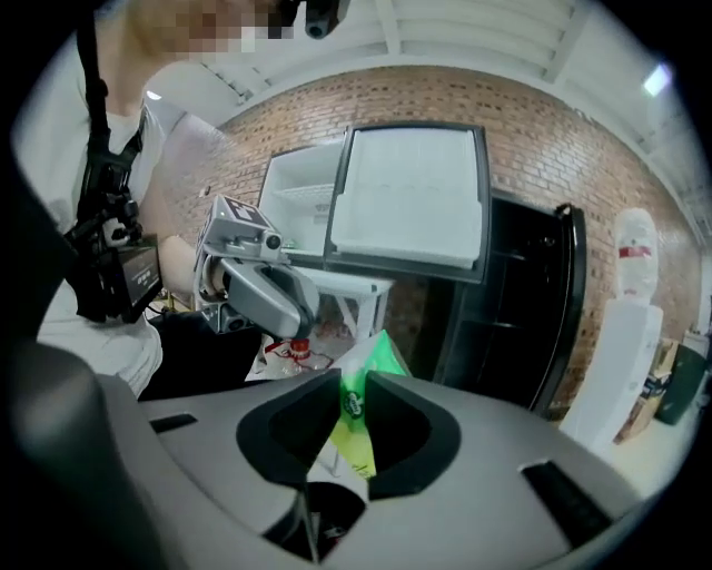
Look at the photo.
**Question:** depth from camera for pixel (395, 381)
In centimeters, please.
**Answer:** 8.5 centimeters from the camera.

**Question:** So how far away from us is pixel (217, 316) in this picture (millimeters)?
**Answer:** That's 154 millimeters.

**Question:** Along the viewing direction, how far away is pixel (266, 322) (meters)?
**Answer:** Looks like 0.126 meters.

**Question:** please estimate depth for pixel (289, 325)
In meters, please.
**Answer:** 0.119 meters from the camera.

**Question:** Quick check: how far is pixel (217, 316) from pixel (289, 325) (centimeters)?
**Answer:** Close to 10.7 centimeters.

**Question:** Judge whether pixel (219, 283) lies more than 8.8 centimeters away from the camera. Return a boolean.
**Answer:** True

